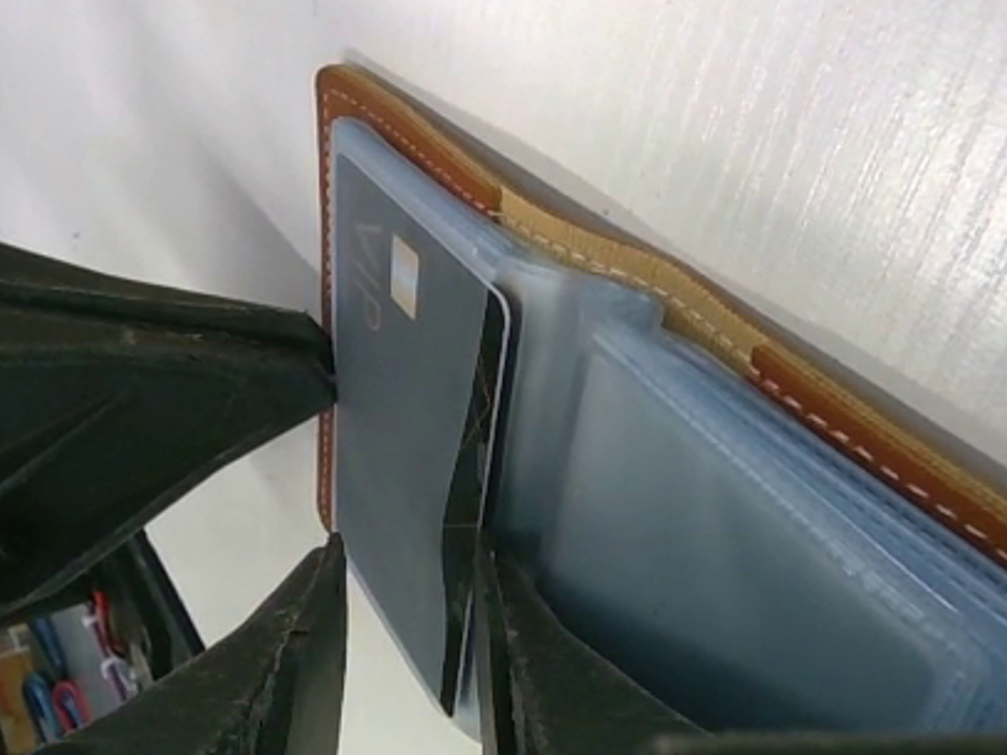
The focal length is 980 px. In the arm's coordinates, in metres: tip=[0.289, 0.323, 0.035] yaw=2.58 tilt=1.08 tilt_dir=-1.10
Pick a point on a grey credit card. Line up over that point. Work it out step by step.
Grey credit card: pixel (419, 323)
Spot straight below the gripper: (447, 554)
Gap right in the picture ≈ -0.007 m
Gap up in the picture ≈ 0.036 m
Picture right, in the arm's axes = (cos(yaw), sin(yaw)) = (cos(2.58), sin(2.58)) = (-0.846, 0.533)
Picture up, in the arm's axes = (-sin(yaw), cos(yaw)) = (-0.533, -0.846)
Move = gap right * picture right + gap up * picture up = -0.007 * (-0.846, 0.533) + 0.036 * (-0.533, -0.846) = (-0.013, -0.034) m
Goal = tip + move = (0.289, 0.323) + (-0.013, -0.034) = (0.276, 0.289) m
Distance to move = sqrt((-0.013)^2 + (-0.034)^2) = 0.036 m
Lined up to begin with (within 0.02 m)? 0.036 >= 0.02, so no
